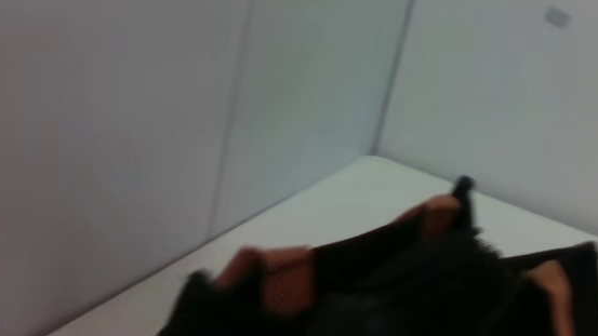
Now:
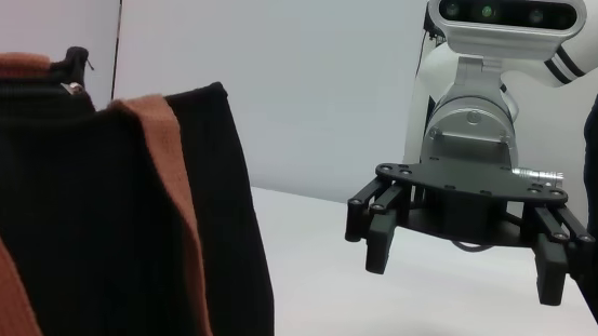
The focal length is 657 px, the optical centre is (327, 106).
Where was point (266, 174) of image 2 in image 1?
[503, 190]
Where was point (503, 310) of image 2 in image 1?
out of view
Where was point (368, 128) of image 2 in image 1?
out of view
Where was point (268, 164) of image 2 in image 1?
[506, 182]
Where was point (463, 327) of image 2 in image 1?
out of view
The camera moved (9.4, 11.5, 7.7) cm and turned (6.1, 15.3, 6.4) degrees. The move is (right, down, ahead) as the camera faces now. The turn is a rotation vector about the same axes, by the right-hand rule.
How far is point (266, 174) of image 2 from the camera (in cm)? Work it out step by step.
In image 1: (503, 190)
Lens distortion: small
Without the rotation = (503, 190) rotated by (-6.1, -15.3, -6.4) degrees = (337, 248)
Shift in y = 248 − 174 = 74 px
Pixels from centre = 248 − 106 = 142 px
Depth = (focal length × move down − pixels from centre × move ahead) ÷ shift = (657 × 11.5 − 142 × 7.7) ÷ 74 = (7555.5 − 1093.4) ÷ 74 = 6462.1 ÷ 74 = 87.3 cm
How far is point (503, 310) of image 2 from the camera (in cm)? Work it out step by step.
In image 1: out of view, so can't triangulate
Depth by eye ≈ 60.1 cm
